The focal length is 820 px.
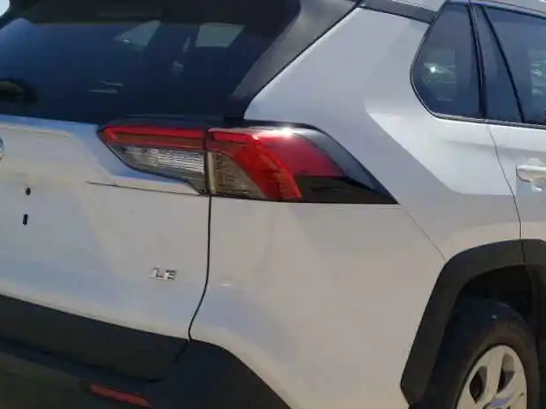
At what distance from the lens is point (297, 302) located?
6.66 feet

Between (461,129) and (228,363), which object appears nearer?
(228,363)

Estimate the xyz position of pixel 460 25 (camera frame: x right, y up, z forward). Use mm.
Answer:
(648, 620, 2799)

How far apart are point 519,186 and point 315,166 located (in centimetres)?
95

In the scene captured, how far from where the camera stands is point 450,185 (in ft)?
7.80

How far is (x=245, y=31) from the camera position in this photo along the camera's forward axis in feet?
7.34

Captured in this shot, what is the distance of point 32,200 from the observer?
2.34m

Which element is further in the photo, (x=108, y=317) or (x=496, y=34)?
(x=496, y=34)

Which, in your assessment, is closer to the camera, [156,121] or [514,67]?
[156,121]

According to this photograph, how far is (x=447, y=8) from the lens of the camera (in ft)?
9.00

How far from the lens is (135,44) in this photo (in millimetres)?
2404

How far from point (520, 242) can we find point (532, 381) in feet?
1.83

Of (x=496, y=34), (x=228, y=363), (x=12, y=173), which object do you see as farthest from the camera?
(x=496, y=34)

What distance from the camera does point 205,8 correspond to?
7.72 ft

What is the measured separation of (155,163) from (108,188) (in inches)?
6.2

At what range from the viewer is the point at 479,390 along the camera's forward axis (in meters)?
2.65

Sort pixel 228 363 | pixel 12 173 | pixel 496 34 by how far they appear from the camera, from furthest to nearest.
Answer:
pixel 496 34
pixel 12 173
pixel 228 363

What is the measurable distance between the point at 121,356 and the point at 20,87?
0.86 m

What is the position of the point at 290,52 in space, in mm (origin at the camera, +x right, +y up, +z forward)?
(47, 396, 2167)

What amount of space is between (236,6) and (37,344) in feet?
3.48

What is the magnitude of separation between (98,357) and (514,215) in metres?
1.36

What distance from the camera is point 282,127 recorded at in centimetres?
204

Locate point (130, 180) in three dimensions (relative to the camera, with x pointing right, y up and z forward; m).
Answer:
(-0.35, 0.06, 2.10)
